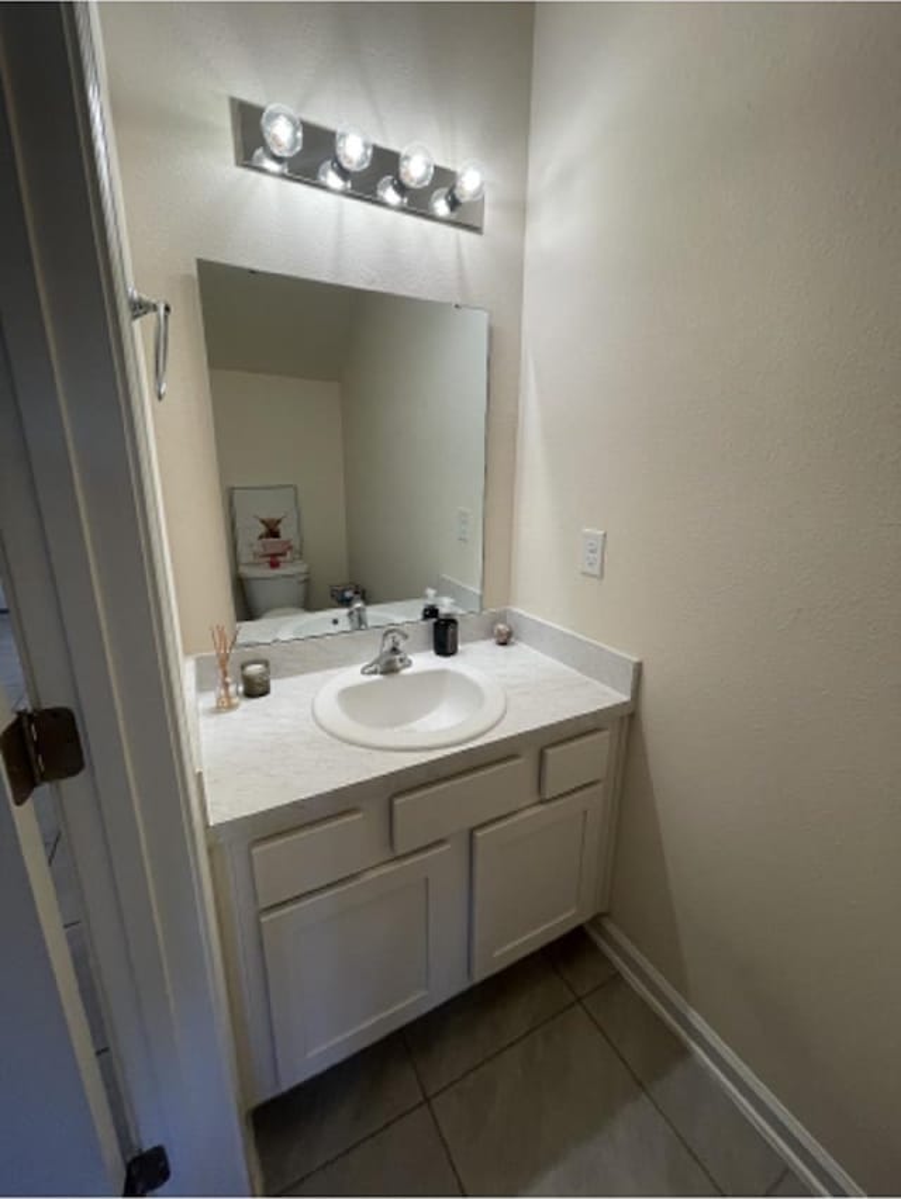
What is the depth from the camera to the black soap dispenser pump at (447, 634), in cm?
143.1
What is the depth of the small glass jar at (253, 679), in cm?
119.2
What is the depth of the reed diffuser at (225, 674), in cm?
115.9
